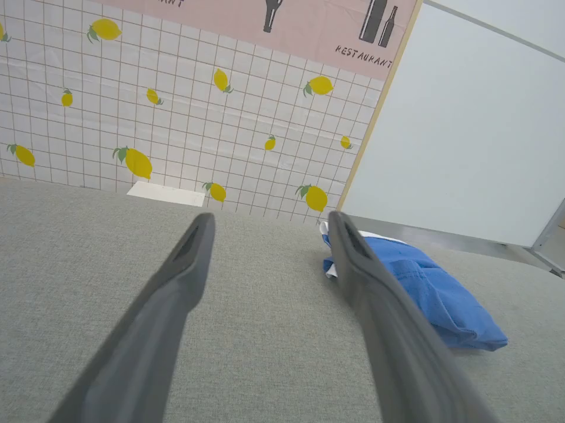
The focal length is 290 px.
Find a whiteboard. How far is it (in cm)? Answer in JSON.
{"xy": [498, 119], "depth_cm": 106.8}
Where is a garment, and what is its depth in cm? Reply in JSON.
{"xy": [461, 321], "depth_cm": 25.5}
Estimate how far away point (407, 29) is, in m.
0.776
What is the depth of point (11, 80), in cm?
76.0
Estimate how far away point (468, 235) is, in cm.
131.5
